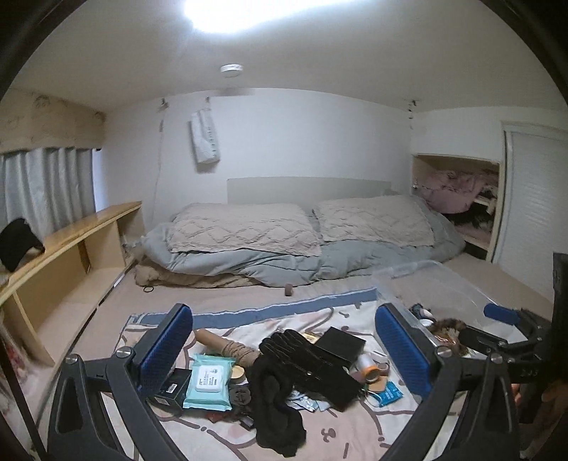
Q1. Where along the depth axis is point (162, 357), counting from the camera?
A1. ~7.4 centimetres

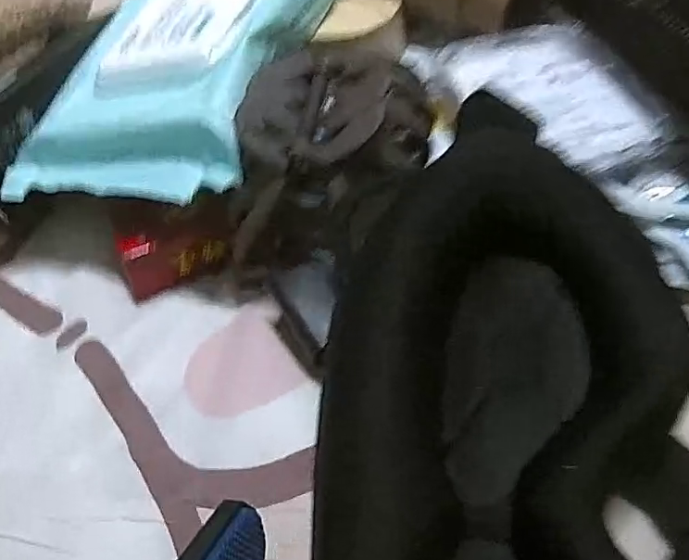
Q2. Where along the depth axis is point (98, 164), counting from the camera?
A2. ~17.8 centimetres

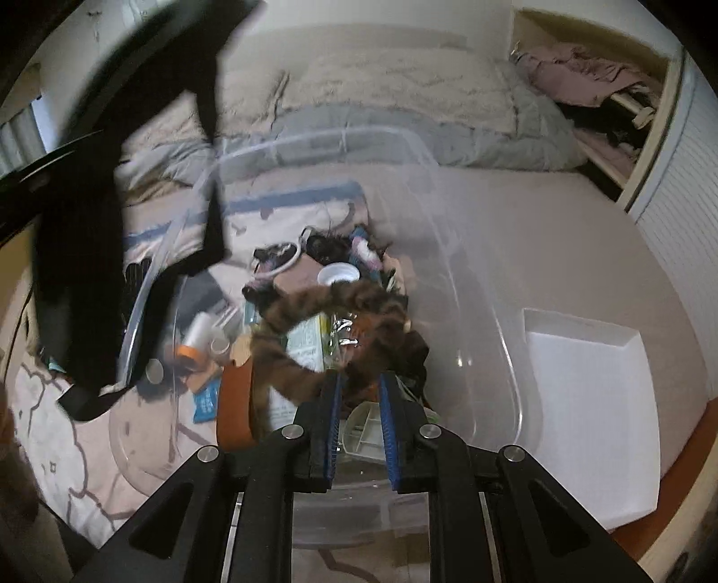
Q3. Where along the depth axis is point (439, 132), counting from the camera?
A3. ~57.3 centimetres

